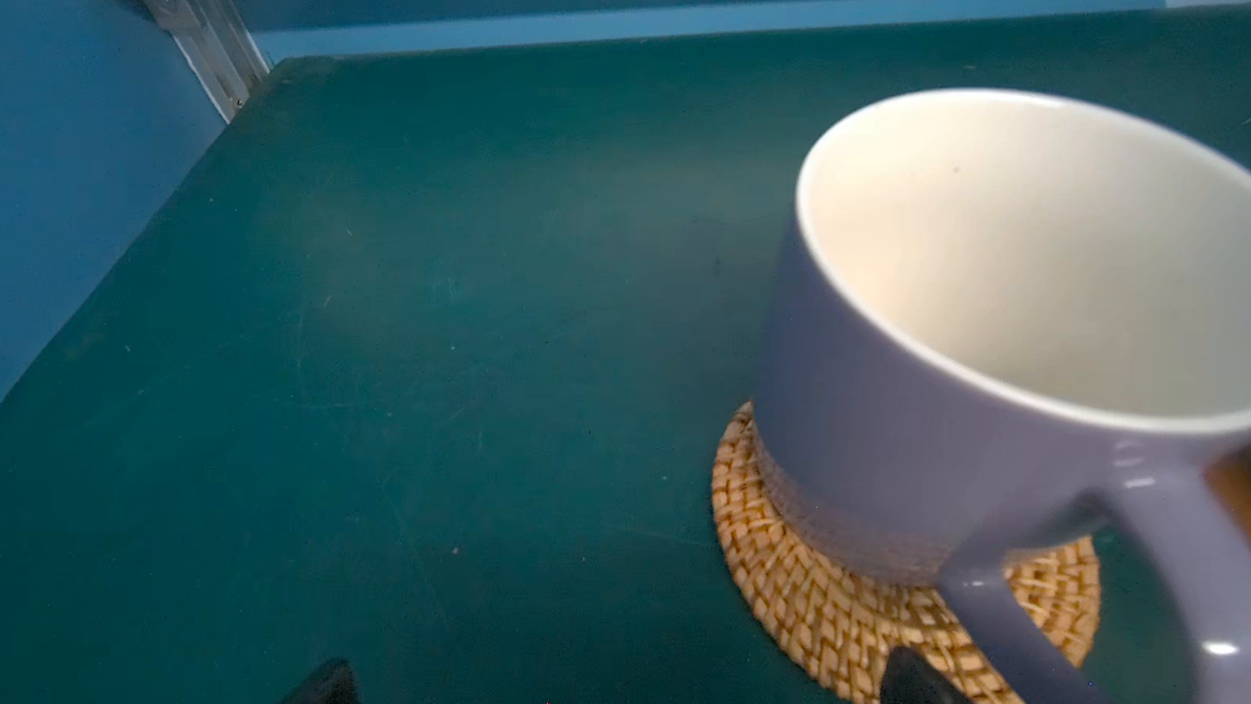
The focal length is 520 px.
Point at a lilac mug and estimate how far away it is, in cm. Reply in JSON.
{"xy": [1057, 309], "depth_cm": 12.7}
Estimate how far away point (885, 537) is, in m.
0.111
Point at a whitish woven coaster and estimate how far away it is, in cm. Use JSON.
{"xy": [835, 616], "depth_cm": 13.9}
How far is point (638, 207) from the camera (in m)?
0.247
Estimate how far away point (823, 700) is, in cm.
13.2
